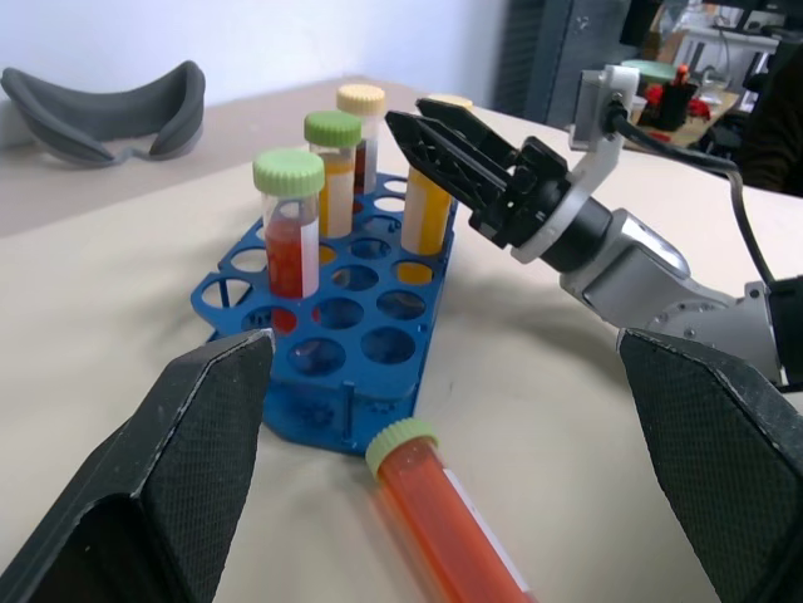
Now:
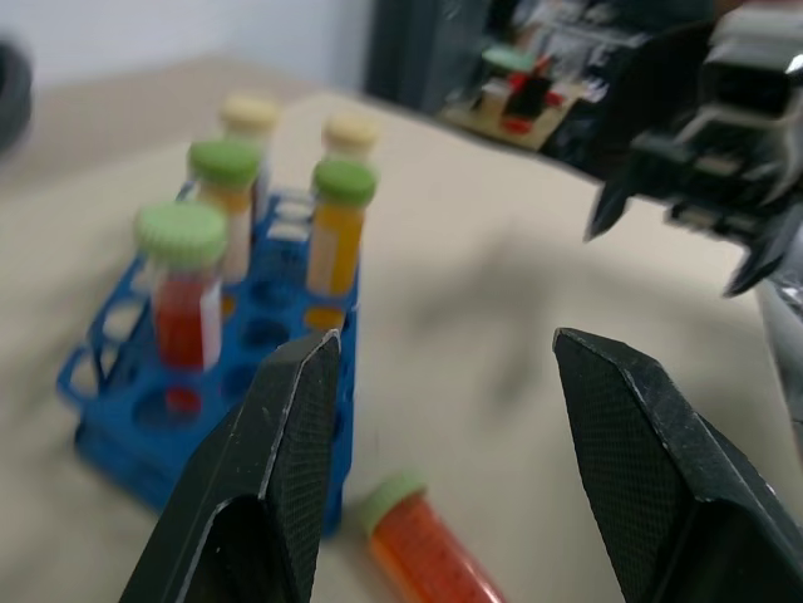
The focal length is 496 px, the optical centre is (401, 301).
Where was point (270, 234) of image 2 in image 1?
[377, 203]
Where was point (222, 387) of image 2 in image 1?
[315, 312]
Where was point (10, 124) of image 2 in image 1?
[187, 127]
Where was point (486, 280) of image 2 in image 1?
hidden
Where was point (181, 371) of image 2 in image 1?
[284, 296]
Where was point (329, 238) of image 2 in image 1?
[419, 195]
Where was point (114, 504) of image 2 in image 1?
hidden
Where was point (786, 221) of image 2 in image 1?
out of view
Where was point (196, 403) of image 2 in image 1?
[292, 321]
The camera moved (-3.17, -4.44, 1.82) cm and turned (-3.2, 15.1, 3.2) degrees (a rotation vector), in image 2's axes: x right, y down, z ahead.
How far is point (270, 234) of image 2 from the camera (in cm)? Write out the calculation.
In image 1: (377, 203)
Lens distortion: small
Corrected for the turn = (377, 203) rotated by (3.2, -15.1, -3.2) degrees = (233, 173)
Parallax in y = 173 - 234 = -61 px
Pixels from centre = 173 - 301 = -128 px
Depth = (focal length · move down - pixels from centre · move ahead) / parallax = (496 · (-4.44) - (-128) · 1.82) / (-61) = (-2202.24 - (-232.96)) / (-61) = -1969.28 / (-61) = 32.3 cm
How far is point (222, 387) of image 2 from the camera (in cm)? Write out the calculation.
In image 1: (315, 312)
Lens distortion: small
Corrected for the turn = (315, 312) rotated by (3.2, -15.1, -3.2) degrees = (170, 293)
Parallax in y = 293 - 387 = -94 px
Pixels from centre = 293 - 301 = -8 px
Depth = (focal length · move down - pixels from centre · move ahead) / parallax = (496 · (-4.44) - (-8) · 1.82) / (-94) = (-2202.24 - (-14.56)) / (-94) = -2187.68 / (-94) = 23.3 cm
